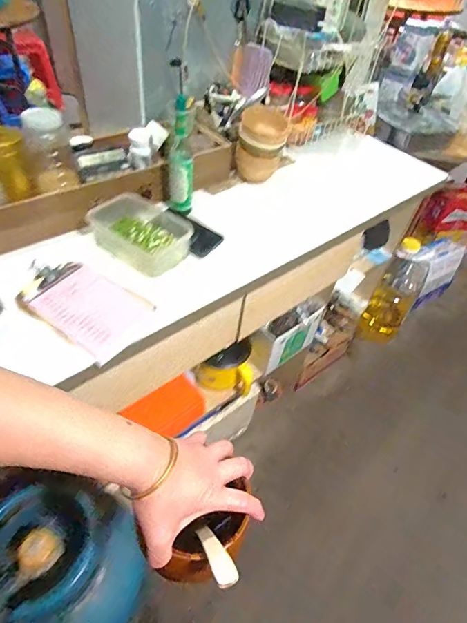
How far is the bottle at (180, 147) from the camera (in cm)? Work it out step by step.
Opposite edges: (181, 93), (179, 214)
Actual size ≈ 25.0 cm
Size in pixels = √((181 − 179)² + (214 − 93)²) = 121 px
Focal length ≈ 390 px
Depth = focal length × actual size ÷ size in pixels = 390 × 25.0 ÷ 121 = 80.6 cm
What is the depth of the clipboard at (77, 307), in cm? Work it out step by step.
Opposite edges: (32, 262), (129, 334)
Actual size ≈ 20.7 cm
Size in pixels = √((129 − 32)² + (334 − 262)²) = 121 px
Depth = focal length × actual size ÷ size in pixels = 390 × 20.7 ÷ 121 = 66.7 cm
